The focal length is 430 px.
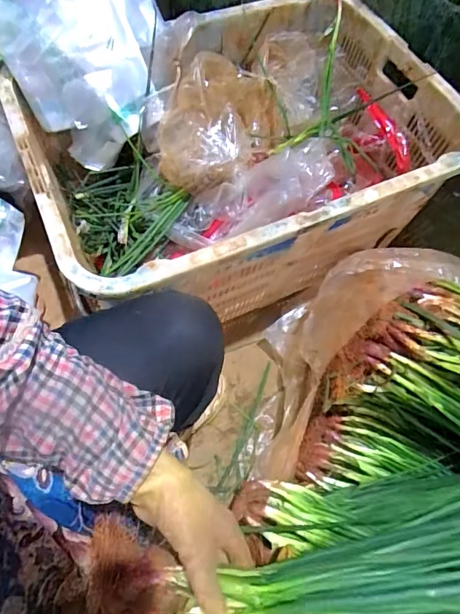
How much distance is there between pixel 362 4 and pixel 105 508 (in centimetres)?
91.9

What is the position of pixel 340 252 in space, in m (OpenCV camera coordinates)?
(0.199, -0.099, 0.774)

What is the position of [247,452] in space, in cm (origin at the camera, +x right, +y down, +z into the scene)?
(3.1, 25.9, 78.3)

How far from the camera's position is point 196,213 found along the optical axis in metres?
0.783

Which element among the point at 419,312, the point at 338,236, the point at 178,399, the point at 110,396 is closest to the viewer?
the point at 110,396

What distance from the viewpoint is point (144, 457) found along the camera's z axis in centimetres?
35.8

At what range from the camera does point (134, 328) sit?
0.456m

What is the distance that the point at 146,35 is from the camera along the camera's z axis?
0.692 meters

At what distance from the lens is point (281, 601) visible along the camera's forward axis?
34.0cm

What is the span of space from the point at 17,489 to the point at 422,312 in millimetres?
538

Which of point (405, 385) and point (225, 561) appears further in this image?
point (405, 385)

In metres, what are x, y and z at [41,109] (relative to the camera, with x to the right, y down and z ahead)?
(-0.306, -0.320, 0.668)

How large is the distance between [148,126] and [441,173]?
463 mm

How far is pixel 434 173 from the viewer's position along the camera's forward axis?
60.8 cm

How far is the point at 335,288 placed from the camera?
0.696 m

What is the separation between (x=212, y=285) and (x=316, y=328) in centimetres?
19.3

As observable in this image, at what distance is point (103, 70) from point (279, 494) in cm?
72.0

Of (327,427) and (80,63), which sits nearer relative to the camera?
(80,63)

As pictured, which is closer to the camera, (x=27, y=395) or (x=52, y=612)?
(x=27, y=395)

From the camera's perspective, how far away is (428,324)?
612 millimetres

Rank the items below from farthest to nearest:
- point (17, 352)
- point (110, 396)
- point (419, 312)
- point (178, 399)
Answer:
point (419, 312), point (178, 399), point (110, 396), point (17, 352)

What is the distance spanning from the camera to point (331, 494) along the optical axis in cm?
69.6

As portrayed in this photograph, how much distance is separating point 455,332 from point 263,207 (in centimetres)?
33.7
